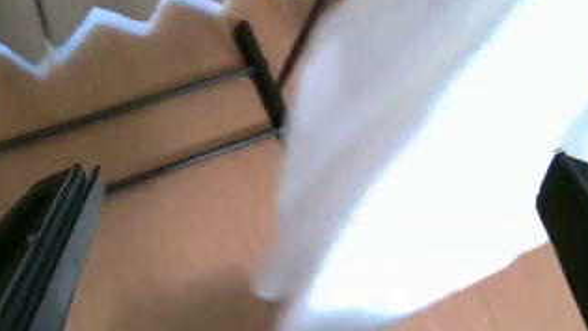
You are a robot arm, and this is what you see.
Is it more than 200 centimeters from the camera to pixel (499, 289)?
no

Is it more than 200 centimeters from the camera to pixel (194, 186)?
no

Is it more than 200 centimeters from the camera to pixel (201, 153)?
no

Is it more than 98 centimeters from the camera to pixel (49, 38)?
yes

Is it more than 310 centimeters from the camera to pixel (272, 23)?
no

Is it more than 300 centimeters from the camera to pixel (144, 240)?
no

